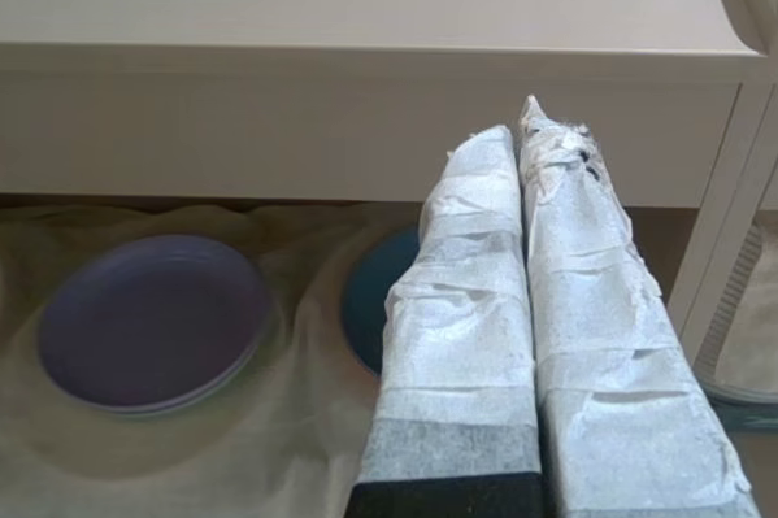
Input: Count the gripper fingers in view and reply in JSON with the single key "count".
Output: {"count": 2}
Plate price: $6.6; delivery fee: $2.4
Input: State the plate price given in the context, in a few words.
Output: The plate price is $6.6.
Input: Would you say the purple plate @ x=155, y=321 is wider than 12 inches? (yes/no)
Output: No
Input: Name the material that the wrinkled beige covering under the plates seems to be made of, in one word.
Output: Fabric
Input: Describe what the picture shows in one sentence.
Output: A gripper with two fingers wrapped in whitish tape reaches toward a purple plate and a partly hidden blue plate resting on wrinkled beige cloth beneath a pale piece of furniture.
